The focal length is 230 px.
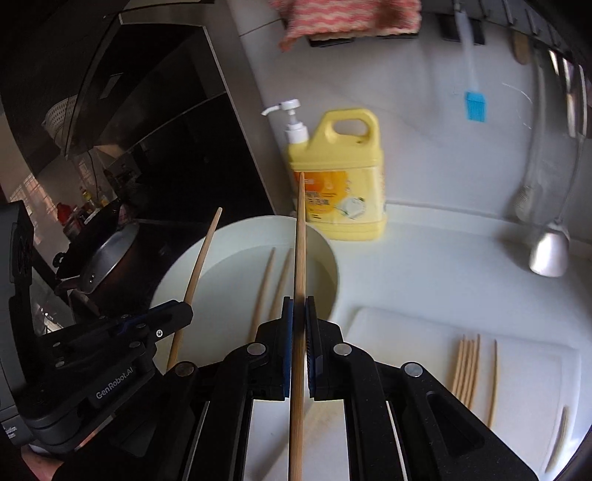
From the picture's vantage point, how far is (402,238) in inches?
14.48

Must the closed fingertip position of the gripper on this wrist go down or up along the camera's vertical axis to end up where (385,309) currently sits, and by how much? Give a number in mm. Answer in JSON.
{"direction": "down", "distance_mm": 40}

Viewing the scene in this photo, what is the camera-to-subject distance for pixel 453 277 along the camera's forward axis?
0.28 m

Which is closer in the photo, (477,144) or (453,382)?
(453,382)

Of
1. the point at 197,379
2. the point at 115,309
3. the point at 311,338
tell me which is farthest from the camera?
the point at 115,309

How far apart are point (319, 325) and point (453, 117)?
1.135 ft

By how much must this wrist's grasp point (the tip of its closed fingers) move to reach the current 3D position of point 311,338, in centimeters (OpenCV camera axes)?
(0.4, -0.3, -4.5)

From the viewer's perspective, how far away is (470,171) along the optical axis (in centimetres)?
27.2

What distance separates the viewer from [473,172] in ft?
0.89

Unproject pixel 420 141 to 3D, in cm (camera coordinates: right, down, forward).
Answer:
(19.1, -17.3, 28.7)

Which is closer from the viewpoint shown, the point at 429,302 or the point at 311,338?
the point at 311,338

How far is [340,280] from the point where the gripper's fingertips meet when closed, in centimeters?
12.4

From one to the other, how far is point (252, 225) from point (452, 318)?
343 millimetres

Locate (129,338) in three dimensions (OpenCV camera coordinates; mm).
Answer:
(-94, 48, 95)

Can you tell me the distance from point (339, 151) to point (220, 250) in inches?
10.45

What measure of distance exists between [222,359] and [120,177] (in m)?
0.80

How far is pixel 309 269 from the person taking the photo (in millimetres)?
342

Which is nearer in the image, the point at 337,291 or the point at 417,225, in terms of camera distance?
the point at 337,291

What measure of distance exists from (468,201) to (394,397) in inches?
15.26

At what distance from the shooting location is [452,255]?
1.017ft

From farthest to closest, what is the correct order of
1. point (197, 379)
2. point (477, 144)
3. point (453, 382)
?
point (477, 144), point (453, 382), point (197, 379)

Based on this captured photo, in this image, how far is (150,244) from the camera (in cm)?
38.9

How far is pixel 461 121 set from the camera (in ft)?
0.75

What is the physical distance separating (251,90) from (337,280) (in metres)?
0.34

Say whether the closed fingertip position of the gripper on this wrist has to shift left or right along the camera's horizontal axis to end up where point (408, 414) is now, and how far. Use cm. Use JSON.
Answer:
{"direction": "right", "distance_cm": 3.2}

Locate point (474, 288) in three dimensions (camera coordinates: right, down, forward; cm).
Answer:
(25.8, 5.3, 25.7)

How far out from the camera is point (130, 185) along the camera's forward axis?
2.062ft
